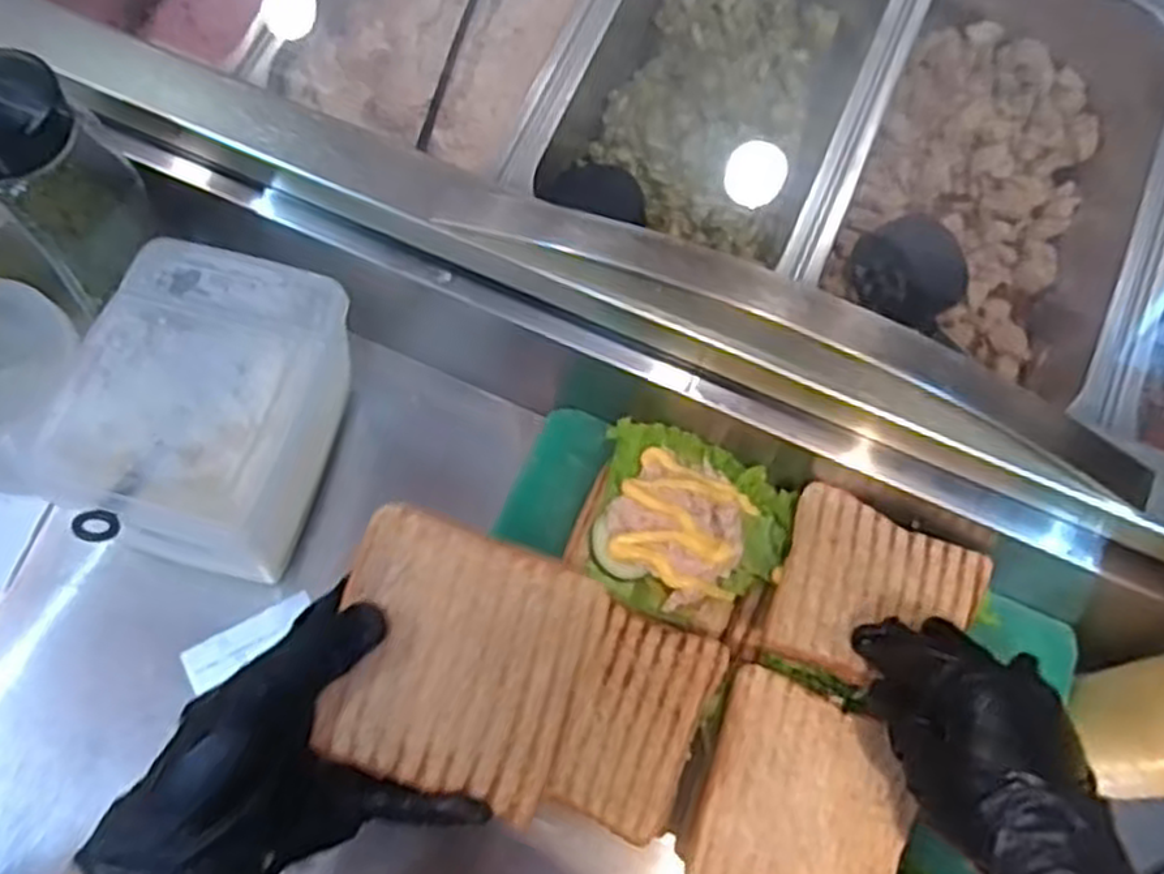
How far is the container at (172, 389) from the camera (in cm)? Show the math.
Edge pixels: (246, 255), (148, 553)
Actual span ≈ 17.4 cm
Apparent span = √((246 - 148)² + (553 - 255)²) = 314 px
Focal length ≈ 920 px
Depth = focal length × actual span / apparent span = 920 × 17.4 / 314 = 51.0 cm
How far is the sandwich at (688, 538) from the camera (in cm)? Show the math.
Edge pixels: (595, 494), (787, 554)
Actual span ≈ 11.2 cm
Apparent span = √((787 - 595)² + (554 - 494)²) = 201 px
Depth = focal length × actual span / apparent span = 920 × 11.2 / 201 = 51.3 cm
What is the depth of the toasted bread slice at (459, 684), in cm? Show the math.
Edge pixels: (496, 540), (408, 785)
Actual span ≈ 10.4 cm
Apparent span = √((496 - 408)² + (785 - 540)²) = 260 px
Depth = focal length × actual span / apparent span = 920 × 10.4 / 260 = 36.8 cm
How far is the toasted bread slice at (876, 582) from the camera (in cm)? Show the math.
Edge pixels: (794, 519), (987, 591)
Actual span ≈ 10.7 cm
Apparent span = √((987 - 794)² + (591 - 519)²) = 206 px
Depth = focal length × actual span / apparent span = 920 × 10.7 / 206 = 47.8 cm
